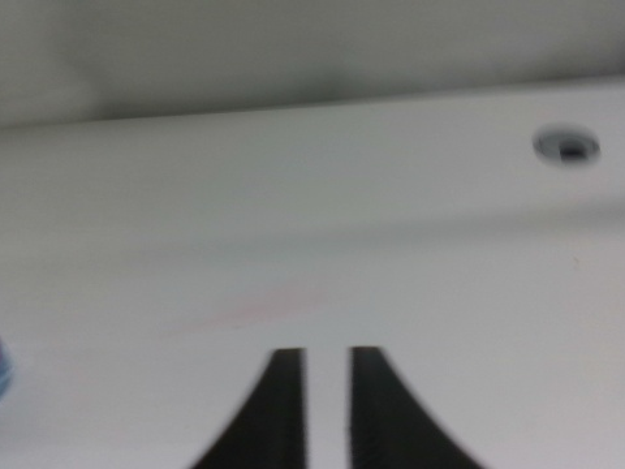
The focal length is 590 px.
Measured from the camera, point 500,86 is 655 mm away.
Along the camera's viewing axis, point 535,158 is 524 mm out.
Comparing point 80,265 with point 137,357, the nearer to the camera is point 137,357.
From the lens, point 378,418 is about 87 mm away.
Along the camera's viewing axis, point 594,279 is 423 mm out.
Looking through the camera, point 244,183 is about 534 mm away.
